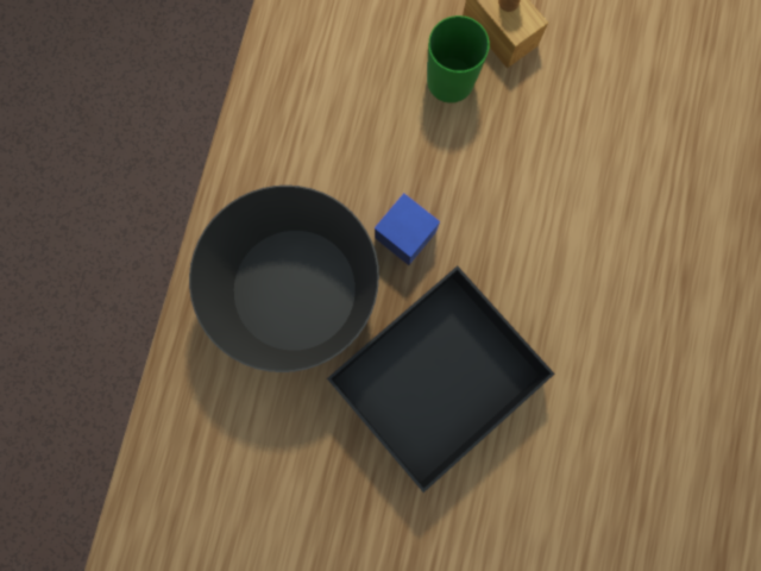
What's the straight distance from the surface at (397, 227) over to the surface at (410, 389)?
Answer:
approx. 12.9 centimeters
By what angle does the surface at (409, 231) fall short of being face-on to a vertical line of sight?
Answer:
approx. 0 deg
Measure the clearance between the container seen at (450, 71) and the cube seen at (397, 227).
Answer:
approx. 9.6 centimeters
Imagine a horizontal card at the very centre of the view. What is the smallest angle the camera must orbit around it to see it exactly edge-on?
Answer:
approx. 81 deg
